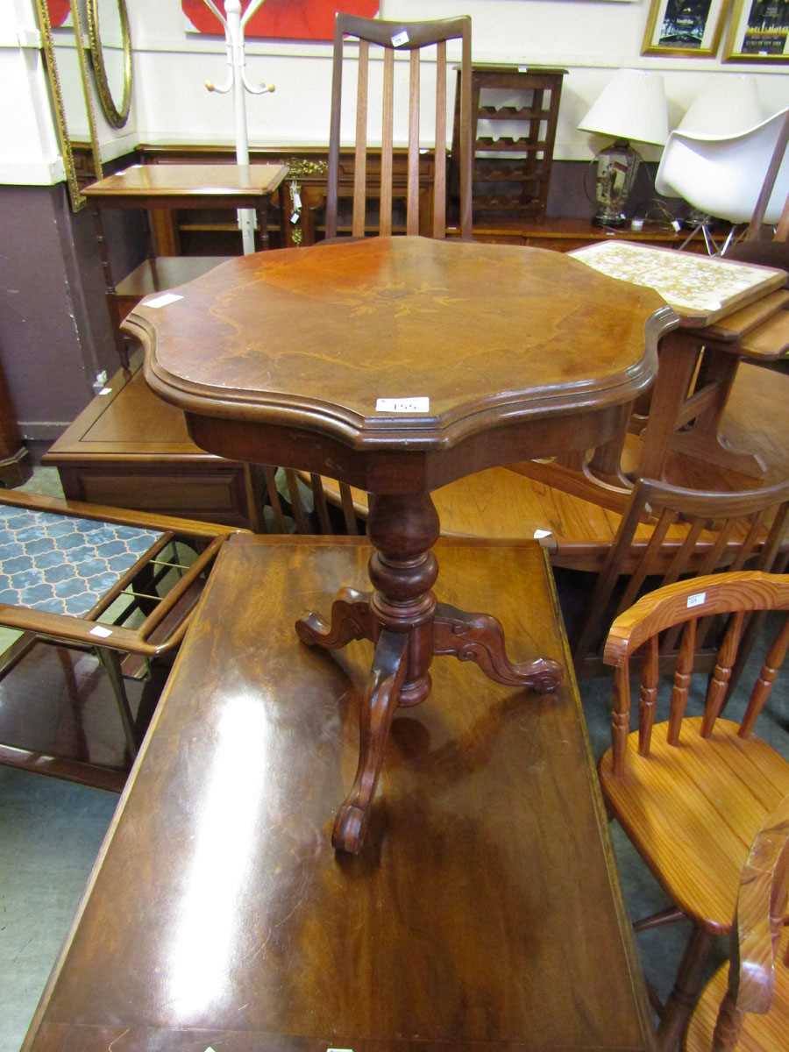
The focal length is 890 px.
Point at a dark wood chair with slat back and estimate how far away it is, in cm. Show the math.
Position in the image: (416, 207)
Endpoints: (311, 531), (421, 22)
Span in pixels = sqrt((421 - 311)**2 + (531 - 22)**2) = 521 px
Physical span ~ 87.9 cm
Distance from the camera = focal length * physical span / span in pixels = 890 * 87.9 / 521 = 150.2 cm
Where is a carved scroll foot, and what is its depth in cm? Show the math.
Position in the image: (372, 737)
Endpoints: (348, 851), (396, 632)
Span in pixels = sqrt((396 - 348)**2 + (851 - 632)**2) = 224 px
Physical span ~ 26.6 cm
Distance from the camera = focal length * physical span / span in pixels = 890 * 26.6 / 224 = 105.7 cm
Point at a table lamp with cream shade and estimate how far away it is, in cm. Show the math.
Position in the image: (625, 124)
Endpoints: (603, 225), (640, 69)
Span in pixels = sqrt((640 - 603)**2 + (225 - 69)**2) = 160 px
Physical span ~ 45.8 cm
Distance from the camera = focal length * physical span / span in pixels = 890 * 45.8 / 160 = 254.8 cm
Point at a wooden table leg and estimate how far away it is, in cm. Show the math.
Position in the image: (406, 638)
Endpoints: (356, 853), (428, 494)
Span in pixels = sqrt((428 - 356)**2 + (853 - 494)**2) = 366 px
Physical span ~ 45.2 cm
Distance from the camera = focal length * physical span / span in pixels = 890 * 45.2 / 366 = 109.9 cm
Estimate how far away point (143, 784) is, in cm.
105.3
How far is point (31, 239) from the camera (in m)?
2.084
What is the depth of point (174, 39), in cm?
258.3
